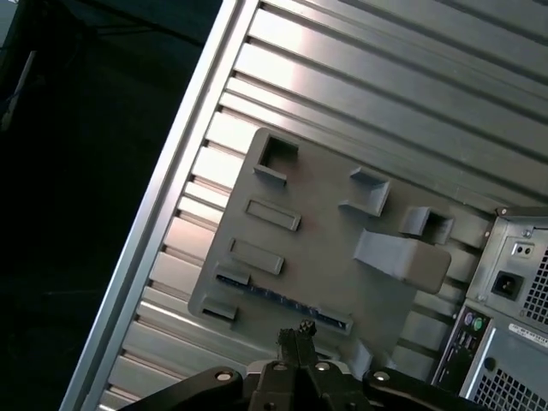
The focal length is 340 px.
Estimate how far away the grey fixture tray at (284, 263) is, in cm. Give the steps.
Real size ≈ 21.5 cm
Edge pixels: (222, 218), (415, 293)
Size in pixels = √((415 − 222)² + (293 − 218)²) = 207 px
Depth = focal length × real size ÷ size in pixels = 340 × 21.5 ÷ 207 = 35.3 cm
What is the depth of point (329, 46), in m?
0.36
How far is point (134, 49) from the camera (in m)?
1.15
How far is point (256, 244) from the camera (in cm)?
35.0
